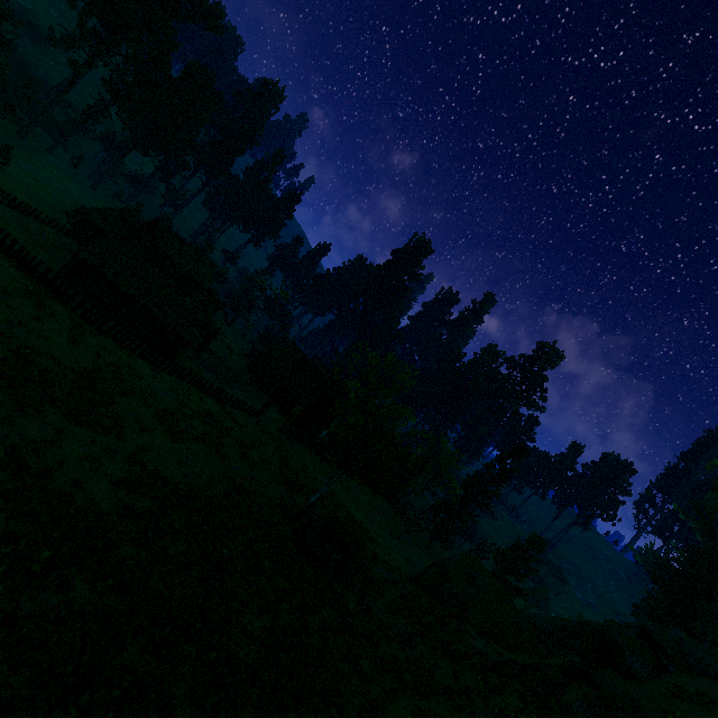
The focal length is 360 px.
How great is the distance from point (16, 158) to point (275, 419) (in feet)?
161

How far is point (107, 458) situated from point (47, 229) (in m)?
34.0

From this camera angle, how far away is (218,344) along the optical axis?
55969 mm

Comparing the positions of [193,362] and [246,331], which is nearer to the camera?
[193,362]

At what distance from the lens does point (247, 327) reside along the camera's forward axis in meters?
74.9

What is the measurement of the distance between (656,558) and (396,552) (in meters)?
65.5

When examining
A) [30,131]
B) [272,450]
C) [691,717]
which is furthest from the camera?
[30,131]

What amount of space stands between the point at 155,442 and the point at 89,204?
58.6 m

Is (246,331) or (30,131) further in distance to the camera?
(246,331)

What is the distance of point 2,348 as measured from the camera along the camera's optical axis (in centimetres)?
1742

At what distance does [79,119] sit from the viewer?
209 ft

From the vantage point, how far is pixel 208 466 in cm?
2281

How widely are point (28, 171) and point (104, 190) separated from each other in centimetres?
2668

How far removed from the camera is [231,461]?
25.3m

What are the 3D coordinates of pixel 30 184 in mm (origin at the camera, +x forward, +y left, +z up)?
(43875, 40104, 21321)

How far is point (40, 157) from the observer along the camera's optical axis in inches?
2146

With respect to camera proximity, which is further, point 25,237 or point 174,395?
point 25,237

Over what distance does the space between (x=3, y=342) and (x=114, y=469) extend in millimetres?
8563

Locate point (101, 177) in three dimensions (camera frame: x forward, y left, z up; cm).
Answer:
(6544, 4693, 3303)

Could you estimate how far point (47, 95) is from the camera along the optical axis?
64688mm

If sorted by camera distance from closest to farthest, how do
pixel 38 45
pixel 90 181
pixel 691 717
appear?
1. pixel 691 717
2. pixel 90 181
3. pixel 38 45

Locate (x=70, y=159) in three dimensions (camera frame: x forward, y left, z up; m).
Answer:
(61.53, 49.51, 34.13)

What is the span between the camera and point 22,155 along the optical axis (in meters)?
50.0
